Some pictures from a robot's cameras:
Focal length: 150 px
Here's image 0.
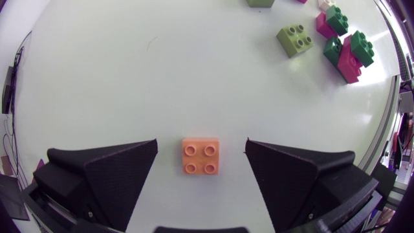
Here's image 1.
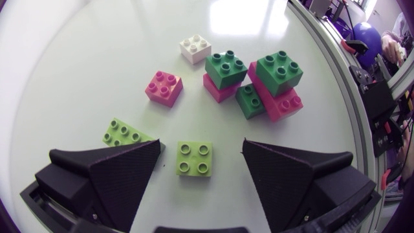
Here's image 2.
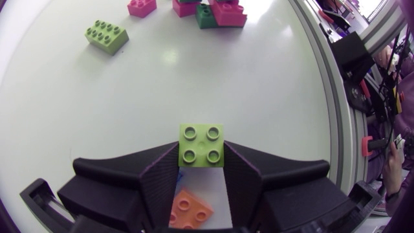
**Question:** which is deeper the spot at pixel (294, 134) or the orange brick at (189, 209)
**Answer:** The spot at pixel (294, 134)

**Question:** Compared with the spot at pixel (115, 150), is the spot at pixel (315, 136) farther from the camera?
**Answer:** Yes

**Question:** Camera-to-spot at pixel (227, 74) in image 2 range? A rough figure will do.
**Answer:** 15 cm

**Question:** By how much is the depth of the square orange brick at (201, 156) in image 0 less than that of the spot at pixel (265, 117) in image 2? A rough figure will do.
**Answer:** 2 cm

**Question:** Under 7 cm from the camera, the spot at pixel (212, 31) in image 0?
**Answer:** No

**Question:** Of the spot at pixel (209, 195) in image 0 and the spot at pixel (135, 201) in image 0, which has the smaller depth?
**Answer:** The spot at pixel (135, 201) in image 0

